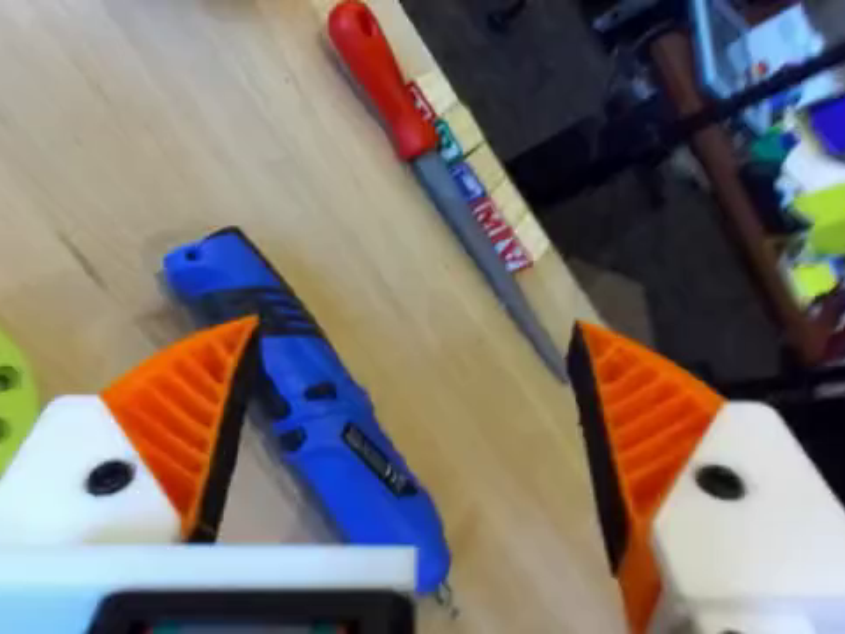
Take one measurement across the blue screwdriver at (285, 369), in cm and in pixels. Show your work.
Real span ≈ 19.5 cm
Edges: (200, 240), (432, 591)
Apparent span = √((432 - 200)² + (591 - 240)²) = 421 px
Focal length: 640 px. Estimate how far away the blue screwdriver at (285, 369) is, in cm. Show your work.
Distance from the camera = focal length · real span / apparent span = 640 · 19.5 / 421 = 29.6 cm
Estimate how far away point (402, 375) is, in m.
0.38
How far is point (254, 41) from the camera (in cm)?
38.0
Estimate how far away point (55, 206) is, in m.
0.28
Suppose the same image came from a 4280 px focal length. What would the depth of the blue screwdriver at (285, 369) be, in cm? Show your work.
Distance from the camera = focal length · real span / apparent span = 4280 · 19.5 / 421 = 198.2 cm
